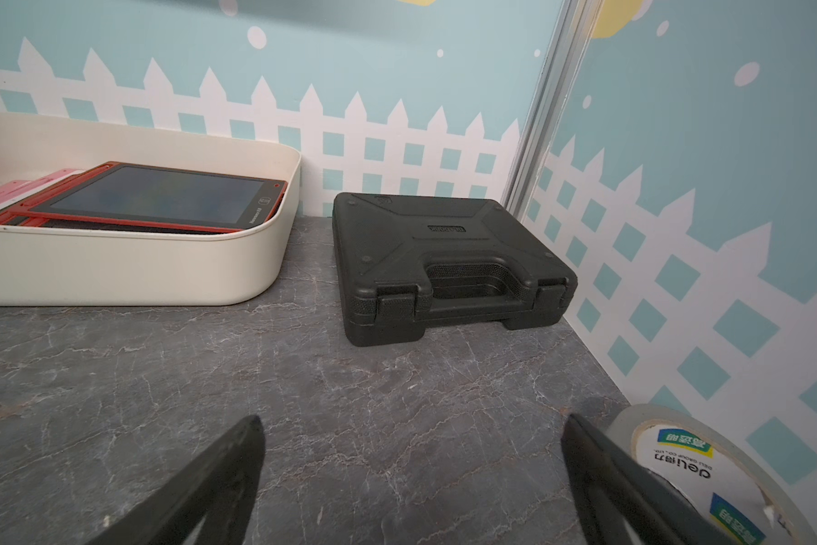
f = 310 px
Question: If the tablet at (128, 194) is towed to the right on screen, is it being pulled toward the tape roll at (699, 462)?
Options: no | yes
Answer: yes

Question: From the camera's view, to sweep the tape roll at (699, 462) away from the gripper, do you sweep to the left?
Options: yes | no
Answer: no

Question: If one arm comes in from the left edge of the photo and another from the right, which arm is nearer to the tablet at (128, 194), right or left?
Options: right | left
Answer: left

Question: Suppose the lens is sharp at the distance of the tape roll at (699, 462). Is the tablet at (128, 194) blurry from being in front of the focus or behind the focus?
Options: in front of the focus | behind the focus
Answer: behind the focus

